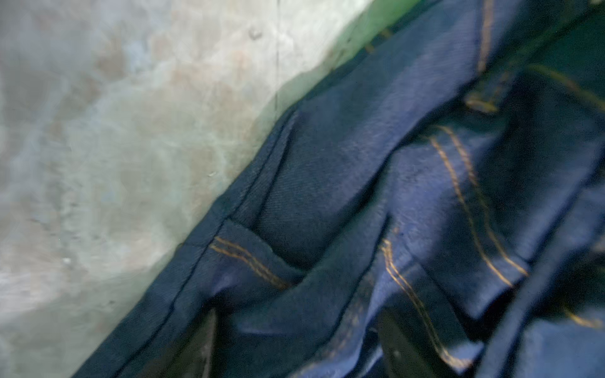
(1) Vertical offset of the orange seam stitching at (461, 148) w.r.t. gripper axis, end-effector frame.
Solution: Up by 6.7cm
(2) What side-to-side motion aligns the claw with the orange seam stitching at (461, 148)?
Solution: Right by 6.1cm
(3) Is the denim left or right of the robot hand?
Solution: Right
(4) In the wrist cam view, is the denim up or down from where the gripper points, and by how much?
Solution: Up by 4.8cm
